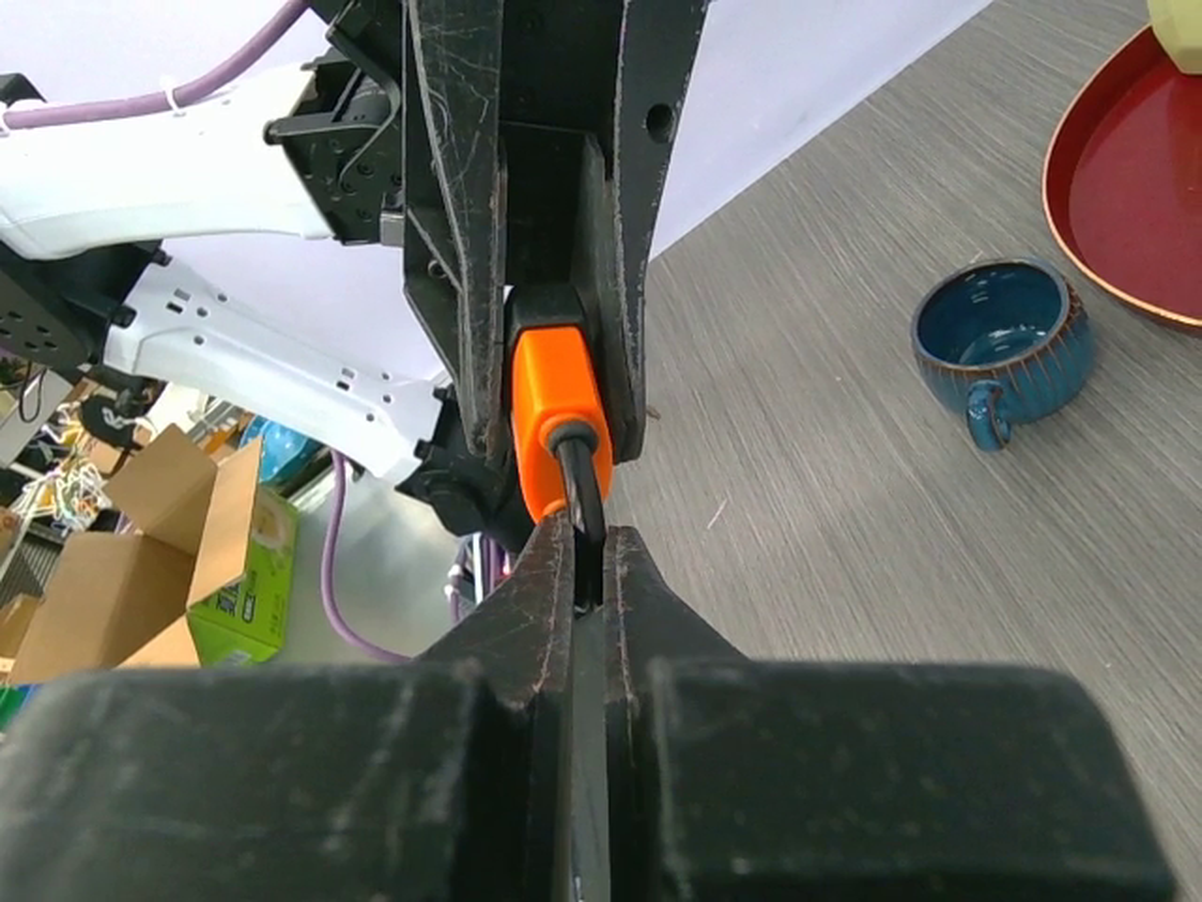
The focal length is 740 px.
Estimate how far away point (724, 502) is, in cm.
51.4
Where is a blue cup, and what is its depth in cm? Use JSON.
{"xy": [1000, 333], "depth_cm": 43.5}
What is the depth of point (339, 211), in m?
0.313
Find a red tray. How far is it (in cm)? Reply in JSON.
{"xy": [1124, 155], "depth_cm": 45.2}
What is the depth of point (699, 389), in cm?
58.9
